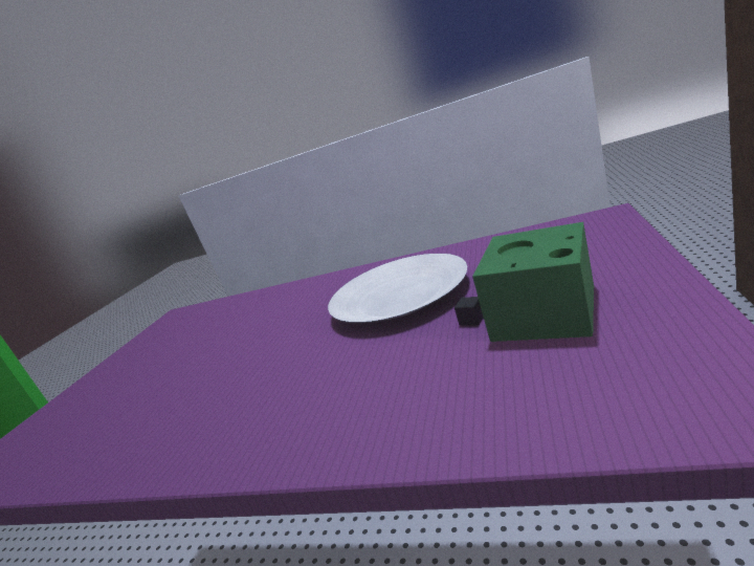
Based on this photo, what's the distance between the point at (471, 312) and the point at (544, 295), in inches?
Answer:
4.0 inches
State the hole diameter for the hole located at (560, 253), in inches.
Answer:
0.9 inches
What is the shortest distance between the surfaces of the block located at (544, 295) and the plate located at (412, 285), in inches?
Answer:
2.2 inches
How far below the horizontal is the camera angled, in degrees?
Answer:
20 deg
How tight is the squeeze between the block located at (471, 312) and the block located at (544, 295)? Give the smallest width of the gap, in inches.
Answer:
0.7 inches
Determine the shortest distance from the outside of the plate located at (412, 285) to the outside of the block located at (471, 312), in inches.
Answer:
1.2 inches
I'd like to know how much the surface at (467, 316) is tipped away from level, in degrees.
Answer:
90 deg
